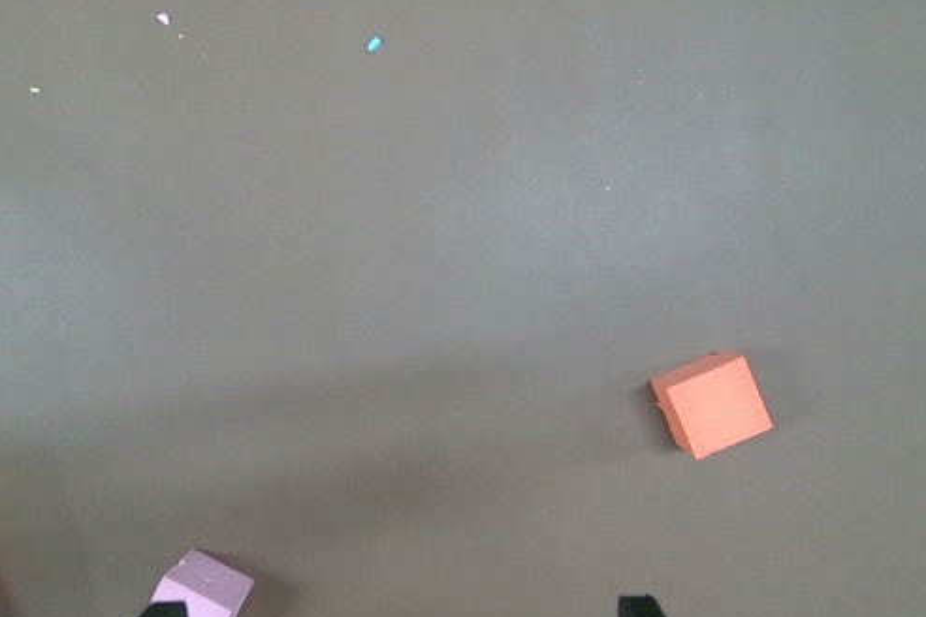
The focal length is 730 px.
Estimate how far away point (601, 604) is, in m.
0.618
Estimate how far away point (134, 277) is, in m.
0.616
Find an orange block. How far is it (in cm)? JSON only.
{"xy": [710, 401], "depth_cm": 53.7}
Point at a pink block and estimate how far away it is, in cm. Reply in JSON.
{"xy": [213, 589], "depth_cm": 59.2}
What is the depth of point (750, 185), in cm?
57.8
